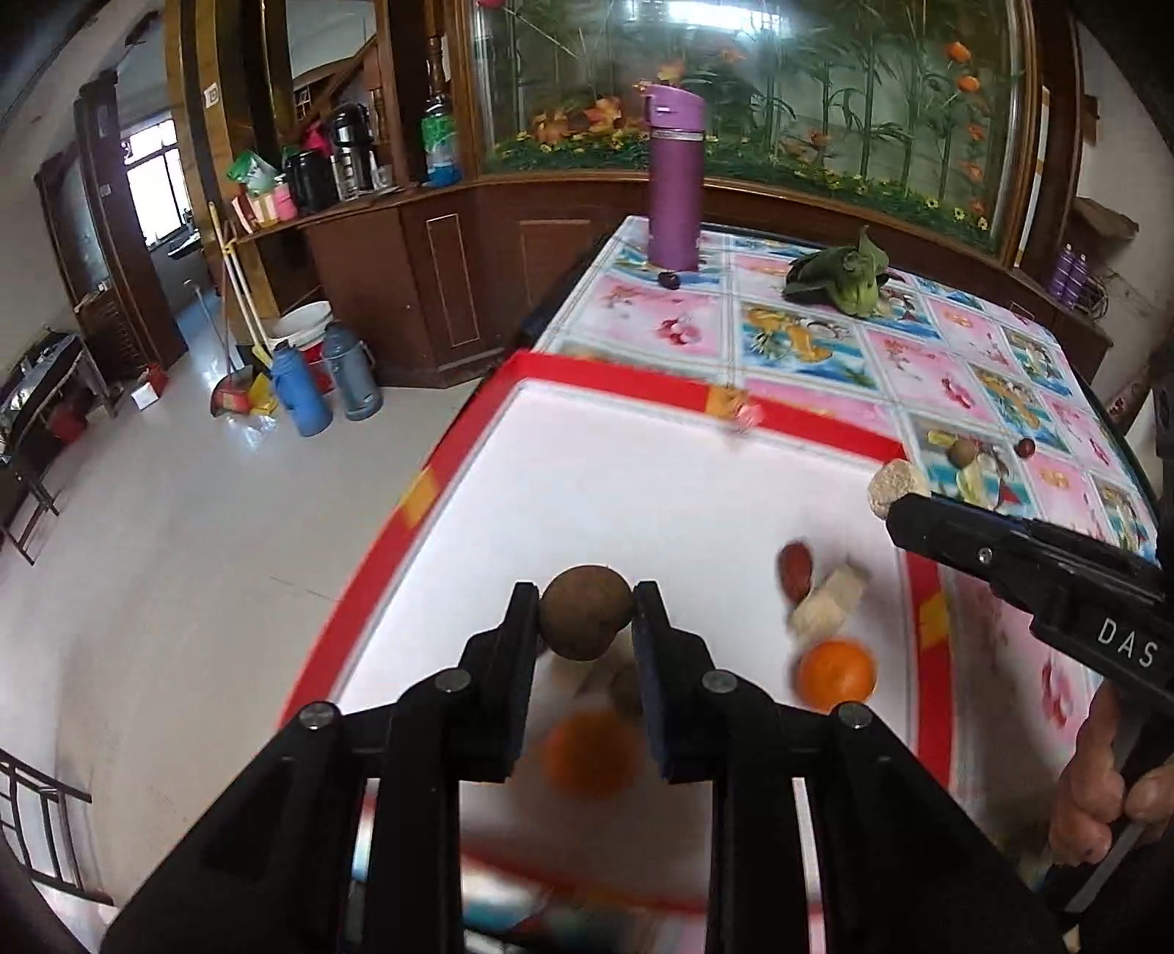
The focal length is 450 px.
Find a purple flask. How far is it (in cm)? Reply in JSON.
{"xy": [674, 111], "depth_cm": 33.8}
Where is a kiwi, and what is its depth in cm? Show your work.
Position in the image: (585, 604)
Opposite edges: (552, 649), (614, 571)
Span in the image = √((614 − 552)² + (649 − 571)²) = 100 px
True span ≈ 2.6 cm
Depth = focal length × true span / span in the image = 450 × 2.6 / 100 = 11.7 cm
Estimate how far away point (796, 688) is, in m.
0.16
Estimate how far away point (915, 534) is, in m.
0.12
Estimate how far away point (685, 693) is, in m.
0.08
